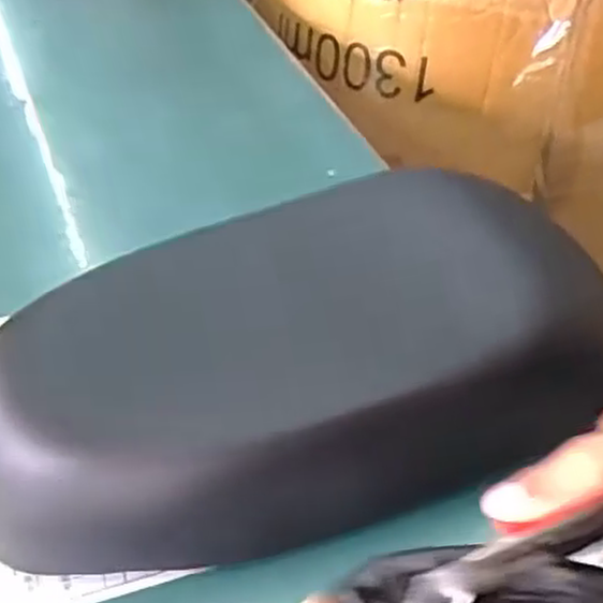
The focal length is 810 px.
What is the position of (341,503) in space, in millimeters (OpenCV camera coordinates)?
(20, 101, 400)

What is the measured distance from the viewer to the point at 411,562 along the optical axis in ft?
1.007

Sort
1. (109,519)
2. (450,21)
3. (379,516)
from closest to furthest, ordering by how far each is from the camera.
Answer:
(109,519) < (379,516) < (450,21)

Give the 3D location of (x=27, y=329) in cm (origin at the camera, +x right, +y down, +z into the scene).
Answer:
(-14.4, 1.5, 41.9)

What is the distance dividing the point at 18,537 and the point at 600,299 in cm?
32.6

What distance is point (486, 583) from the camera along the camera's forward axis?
299 mm

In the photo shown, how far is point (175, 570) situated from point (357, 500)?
97mm

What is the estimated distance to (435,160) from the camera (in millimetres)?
883

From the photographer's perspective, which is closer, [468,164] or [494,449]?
[494,449]

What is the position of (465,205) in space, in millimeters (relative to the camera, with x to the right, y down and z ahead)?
(93, -54, 464)

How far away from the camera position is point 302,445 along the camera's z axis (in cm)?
37.3

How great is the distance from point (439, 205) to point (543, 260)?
0.066 m

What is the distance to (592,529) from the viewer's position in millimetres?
290

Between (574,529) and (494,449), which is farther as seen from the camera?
(494,449)

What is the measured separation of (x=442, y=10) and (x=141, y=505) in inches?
24.11

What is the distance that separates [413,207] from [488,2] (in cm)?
42.2

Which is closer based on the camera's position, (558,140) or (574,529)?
(574,529)

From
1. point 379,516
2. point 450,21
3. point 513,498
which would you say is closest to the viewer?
point 513,498

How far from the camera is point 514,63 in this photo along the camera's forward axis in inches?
32.90

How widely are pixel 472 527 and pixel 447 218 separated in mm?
172

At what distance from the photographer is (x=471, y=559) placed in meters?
0.294

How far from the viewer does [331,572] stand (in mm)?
410

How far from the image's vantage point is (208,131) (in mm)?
725
